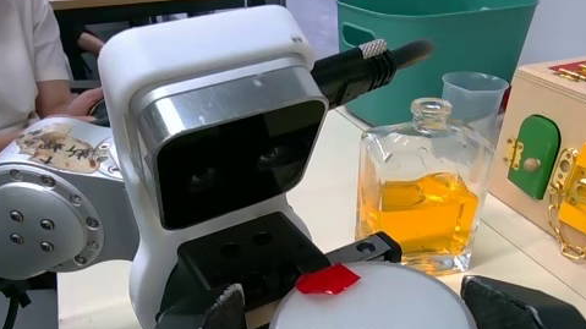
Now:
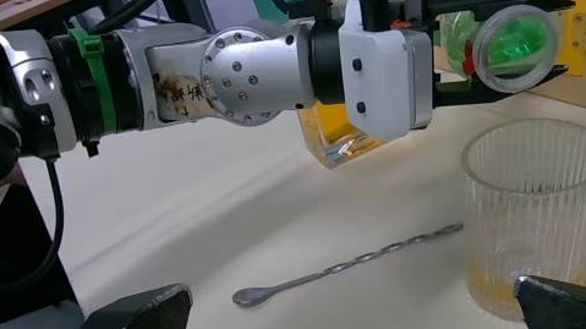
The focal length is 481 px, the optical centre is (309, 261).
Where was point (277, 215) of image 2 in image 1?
hidden
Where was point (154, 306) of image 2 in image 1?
on the gripper
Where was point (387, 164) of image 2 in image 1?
hidden
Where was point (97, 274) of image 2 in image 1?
[87, 324]
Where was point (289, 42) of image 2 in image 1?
moved
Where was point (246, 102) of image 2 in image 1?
moved
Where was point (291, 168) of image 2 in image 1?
hidden
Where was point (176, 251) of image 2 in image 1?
out of view
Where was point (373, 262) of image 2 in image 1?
out of view
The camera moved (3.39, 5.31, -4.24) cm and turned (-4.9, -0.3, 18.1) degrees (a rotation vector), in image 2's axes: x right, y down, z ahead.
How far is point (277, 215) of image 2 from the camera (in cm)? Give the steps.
In image 1: hidden, so can't triangulate
Depth ≈ 40.0 cm
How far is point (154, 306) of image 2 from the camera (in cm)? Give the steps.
In image 1: it moves with the camera, so can't triangulate
Depth ≈ 8.2 cm
